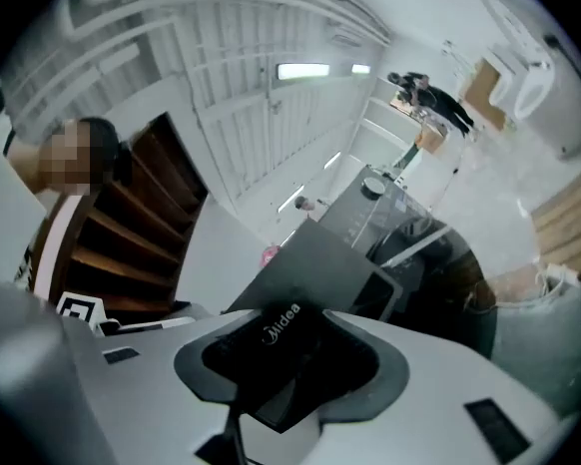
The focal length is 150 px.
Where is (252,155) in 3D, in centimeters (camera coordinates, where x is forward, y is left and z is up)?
(251.4, 69.1, 139.8)

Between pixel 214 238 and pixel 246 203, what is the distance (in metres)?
1.36

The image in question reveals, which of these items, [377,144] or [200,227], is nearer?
[200,227]

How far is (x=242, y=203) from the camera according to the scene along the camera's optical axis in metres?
2.90

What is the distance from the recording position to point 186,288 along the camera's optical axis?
61.27 inches

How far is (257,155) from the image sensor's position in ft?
8.58

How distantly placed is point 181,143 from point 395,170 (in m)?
7.03

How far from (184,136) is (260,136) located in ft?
4.80

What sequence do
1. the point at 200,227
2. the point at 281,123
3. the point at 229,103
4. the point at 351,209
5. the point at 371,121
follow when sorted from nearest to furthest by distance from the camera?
the point at 351,209 → the point at 229,103 → the point at 200,227 → the point at 281,123 → the point at 371,121

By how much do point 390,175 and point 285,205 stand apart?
4833mm

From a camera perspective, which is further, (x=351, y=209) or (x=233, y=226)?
(x=233, y=226)

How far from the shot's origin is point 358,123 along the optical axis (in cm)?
511.7

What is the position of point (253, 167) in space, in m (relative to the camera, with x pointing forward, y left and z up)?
(2.758, 0.724, 1.271)

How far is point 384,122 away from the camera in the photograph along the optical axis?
445.3 centimetres

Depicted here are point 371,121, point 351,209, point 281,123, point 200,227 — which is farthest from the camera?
point 371,121

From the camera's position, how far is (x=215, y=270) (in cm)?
173.6

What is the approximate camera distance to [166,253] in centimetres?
142.9

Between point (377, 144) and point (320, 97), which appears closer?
point (320, 97)

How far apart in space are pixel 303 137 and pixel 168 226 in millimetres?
3529

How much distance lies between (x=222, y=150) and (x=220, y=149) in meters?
0.04

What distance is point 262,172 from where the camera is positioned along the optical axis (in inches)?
121.79

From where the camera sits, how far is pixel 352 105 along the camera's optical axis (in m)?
4.24

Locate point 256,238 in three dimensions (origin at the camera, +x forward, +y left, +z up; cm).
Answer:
(203.3, 47.1, -8.9)
